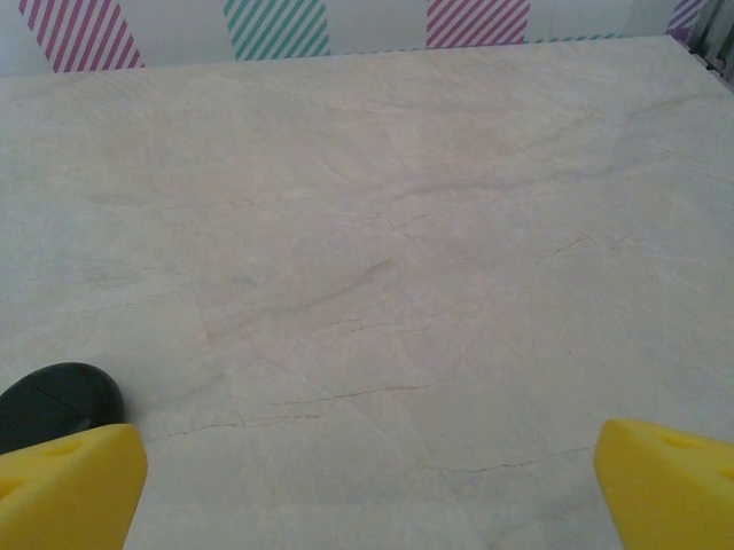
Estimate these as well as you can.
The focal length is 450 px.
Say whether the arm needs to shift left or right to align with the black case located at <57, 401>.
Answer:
left
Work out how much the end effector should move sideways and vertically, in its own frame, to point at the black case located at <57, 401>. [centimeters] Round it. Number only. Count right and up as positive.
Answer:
(-12, -4)
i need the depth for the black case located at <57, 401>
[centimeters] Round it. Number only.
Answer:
17
